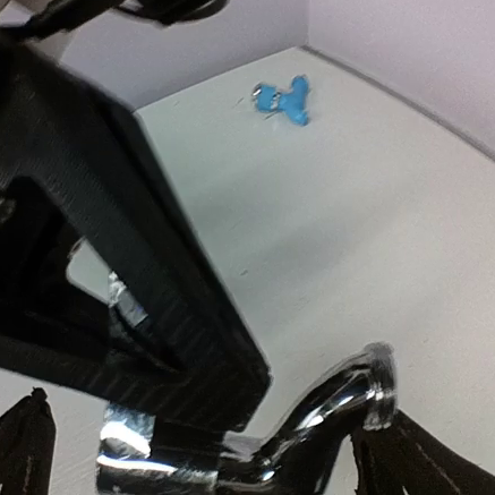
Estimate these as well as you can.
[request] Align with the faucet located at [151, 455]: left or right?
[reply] left
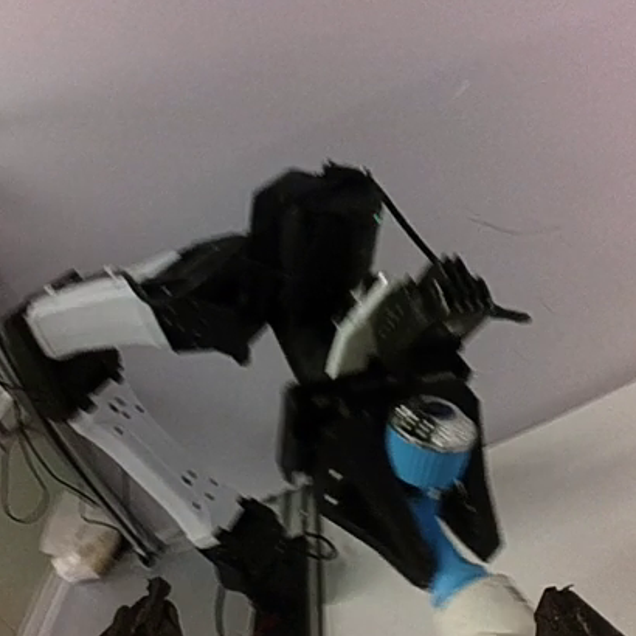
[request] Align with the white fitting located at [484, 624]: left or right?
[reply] right
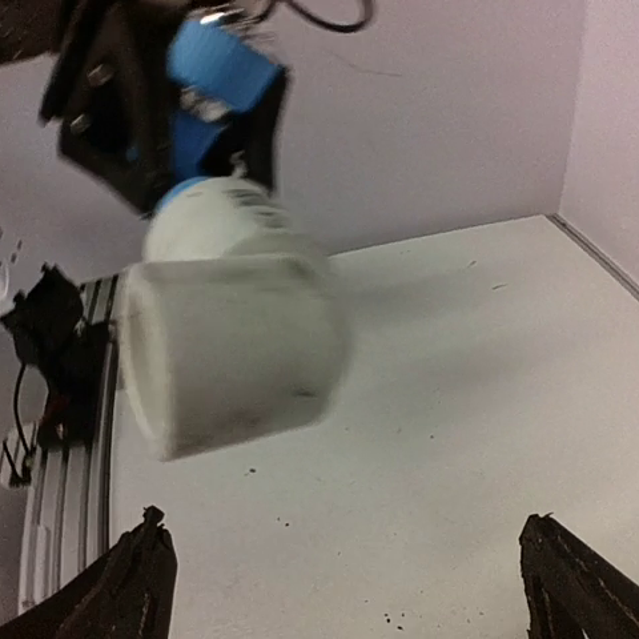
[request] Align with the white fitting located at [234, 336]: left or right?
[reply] left
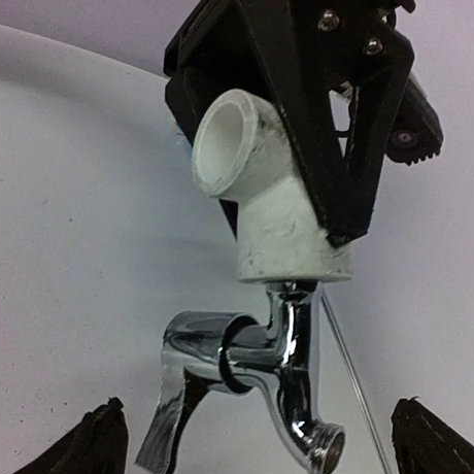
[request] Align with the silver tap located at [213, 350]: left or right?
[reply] left
